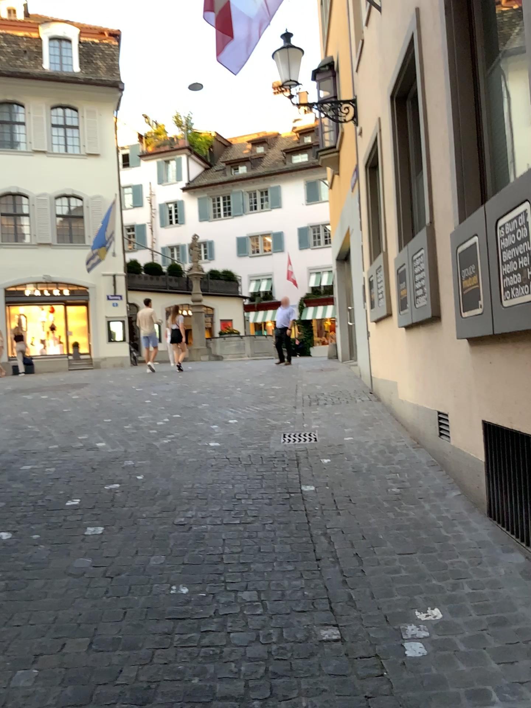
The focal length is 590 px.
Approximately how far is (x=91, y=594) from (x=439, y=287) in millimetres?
2970

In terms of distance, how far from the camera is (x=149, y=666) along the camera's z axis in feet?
7.42

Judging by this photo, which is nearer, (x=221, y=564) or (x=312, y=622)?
(x=312, y=622)

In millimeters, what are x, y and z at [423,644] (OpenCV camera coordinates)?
(626, 1174, 2330)

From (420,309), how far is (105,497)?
2.85 metres

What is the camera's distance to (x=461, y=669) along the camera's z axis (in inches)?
85.3

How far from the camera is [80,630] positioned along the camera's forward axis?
2510 mm

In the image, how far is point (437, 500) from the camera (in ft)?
12.9

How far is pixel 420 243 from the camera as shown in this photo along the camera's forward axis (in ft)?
15.8

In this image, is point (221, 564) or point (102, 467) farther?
point (102, 467)

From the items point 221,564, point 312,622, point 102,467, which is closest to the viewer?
point 312,622

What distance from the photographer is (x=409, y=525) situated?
11.6ft

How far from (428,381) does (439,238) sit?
1295 millimetres

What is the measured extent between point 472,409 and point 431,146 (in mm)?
1824

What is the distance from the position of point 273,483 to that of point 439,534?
1.44 meters

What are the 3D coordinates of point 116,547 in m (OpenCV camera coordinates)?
(-0.83, 1.13, 3.33)

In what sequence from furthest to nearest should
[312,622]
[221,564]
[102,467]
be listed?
[102,467]
[221,564]
[312,622]

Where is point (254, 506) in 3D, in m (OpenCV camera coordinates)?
(-0.07, 1.08, 4.01)

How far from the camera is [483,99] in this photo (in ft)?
12.3

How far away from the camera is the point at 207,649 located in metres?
2.36

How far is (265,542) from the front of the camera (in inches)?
134

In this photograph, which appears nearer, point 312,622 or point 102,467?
point 312,622

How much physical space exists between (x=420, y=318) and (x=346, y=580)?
2580 mm
